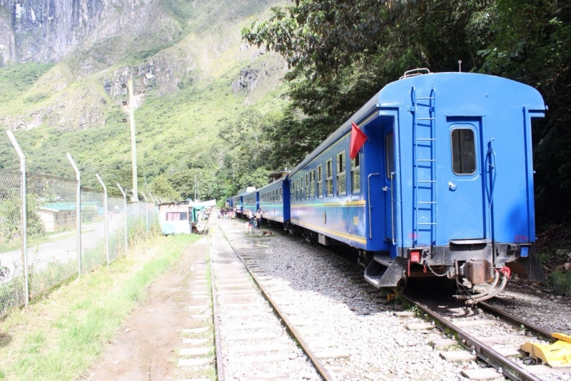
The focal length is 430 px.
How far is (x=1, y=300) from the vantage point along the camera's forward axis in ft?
17.9

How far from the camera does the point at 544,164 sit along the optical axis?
984 centimetres

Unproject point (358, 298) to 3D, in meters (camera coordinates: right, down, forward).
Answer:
(1.23, 1.81, 7.19)

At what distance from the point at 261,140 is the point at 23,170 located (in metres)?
50.1

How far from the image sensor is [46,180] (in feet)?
23.2

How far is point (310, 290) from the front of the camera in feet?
26.6

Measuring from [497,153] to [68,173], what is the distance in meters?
28.9

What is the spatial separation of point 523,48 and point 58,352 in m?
10.4

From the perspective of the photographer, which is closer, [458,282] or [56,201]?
[458,282]

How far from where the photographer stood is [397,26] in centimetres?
1260

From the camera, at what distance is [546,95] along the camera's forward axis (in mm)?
9352

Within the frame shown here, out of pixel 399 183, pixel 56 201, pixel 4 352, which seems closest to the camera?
pixel 4 352

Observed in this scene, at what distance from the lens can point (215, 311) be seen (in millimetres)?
6457

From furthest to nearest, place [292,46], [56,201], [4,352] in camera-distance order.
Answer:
1. [292,46]
2. [56,201]
3. [4,352]

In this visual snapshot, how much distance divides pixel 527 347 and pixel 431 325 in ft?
4.18

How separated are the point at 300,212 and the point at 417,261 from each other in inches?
328

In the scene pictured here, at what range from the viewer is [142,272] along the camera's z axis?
10.0 m

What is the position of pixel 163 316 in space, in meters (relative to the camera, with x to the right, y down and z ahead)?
(-1.91, 1.96, 6.68)

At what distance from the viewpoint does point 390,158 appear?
6316 millimetres

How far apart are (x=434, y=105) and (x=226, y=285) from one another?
17.6 ft

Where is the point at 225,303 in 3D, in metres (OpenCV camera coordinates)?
(-1.01, 1.89, 7.18)

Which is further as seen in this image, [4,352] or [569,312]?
[569,312]
